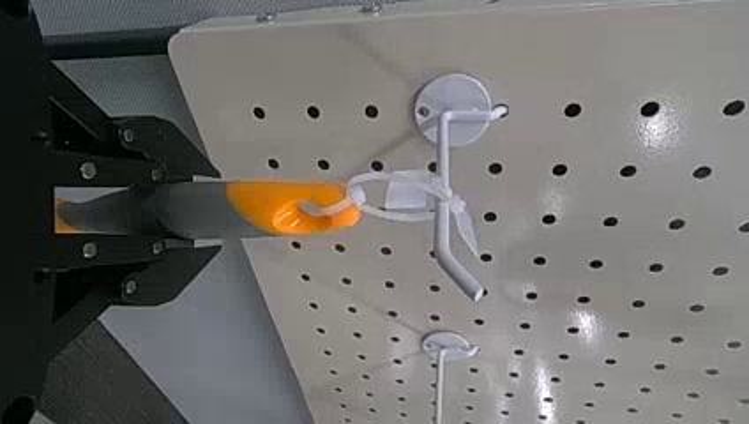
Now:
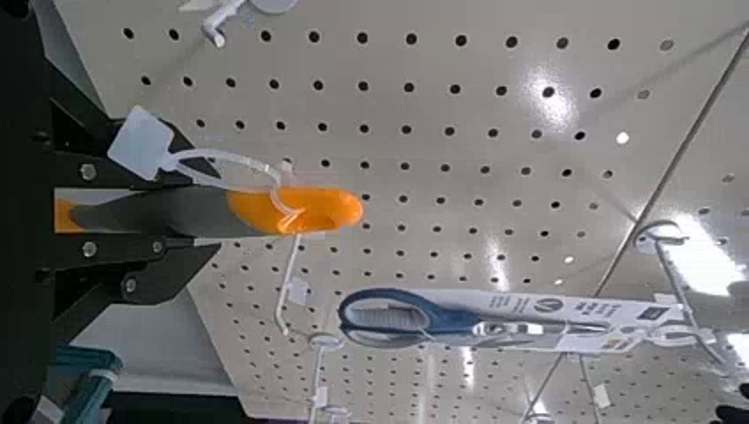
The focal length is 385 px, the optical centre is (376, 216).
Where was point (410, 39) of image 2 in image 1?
[625, 170]
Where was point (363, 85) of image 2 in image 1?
[547, 217]
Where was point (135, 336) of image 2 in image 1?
[235, 408]
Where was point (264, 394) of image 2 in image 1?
out of view
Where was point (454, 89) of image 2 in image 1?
[674, 223]
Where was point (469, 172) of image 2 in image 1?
[671, 309]
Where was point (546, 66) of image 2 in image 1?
out of view
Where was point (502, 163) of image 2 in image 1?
[724, 303]
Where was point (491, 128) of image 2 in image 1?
[719, 266]
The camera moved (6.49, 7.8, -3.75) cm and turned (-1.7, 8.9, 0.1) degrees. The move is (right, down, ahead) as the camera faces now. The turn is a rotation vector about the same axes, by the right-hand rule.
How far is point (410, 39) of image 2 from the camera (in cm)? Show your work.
Same point in image 1: (625, 170)
Lens distortion: small
Corrected for the turn = (625, 170) rotated by (1.7, -8.9, -0.1) degrees = (548, 162)
Parallax in x = 548 - 410 = 138 px
Pixels from centre = 548 - 376 = 172 px
Depth = (focal length * move right - pixels from centre * move ahead) / parallax = (385 * 6.49 - 172 * (-3.75)) / 138 = (2498.65 - (-645)) / 138 = 3143.65 / 138 = 22.8 cm
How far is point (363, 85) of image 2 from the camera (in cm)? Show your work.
Same point in image 1: (547, 217)
Lens distortion: small
Corrected for the turn = (547, 217) rotated by (1.7, -8.9, -0.1) degrees = (480, 206)
Parallax in y = 206 - 85 = 121 px
Pixels from centre = 206 - 216 = -10 px
Depth = (focal length * move down - pixels from centre * move ahead) / parallax = (385 * 7.8 - (-10) * (-3.75)) / 121 = (3003 - 37.5) / 121 = 2965.5 / 121 = 24.5 cm
